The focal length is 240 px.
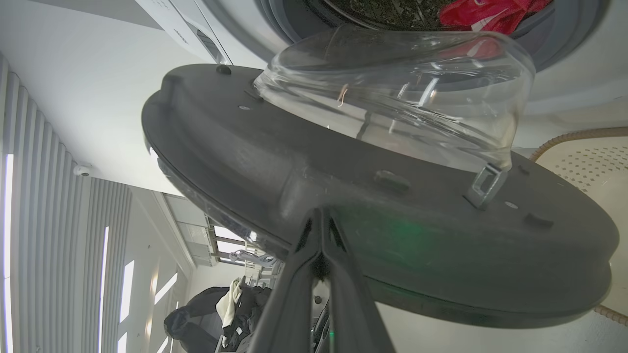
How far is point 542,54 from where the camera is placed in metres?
0.260

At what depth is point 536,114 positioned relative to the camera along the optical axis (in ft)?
1.218

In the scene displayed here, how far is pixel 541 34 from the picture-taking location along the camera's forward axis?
24.2 centimetres

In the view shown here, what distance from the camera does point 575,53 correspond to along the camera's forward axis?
9.59 inches

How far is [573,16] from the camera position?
21.3 cm

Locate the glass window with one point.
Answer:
(392,98)

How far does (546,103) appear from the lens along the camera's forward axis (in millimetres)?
339
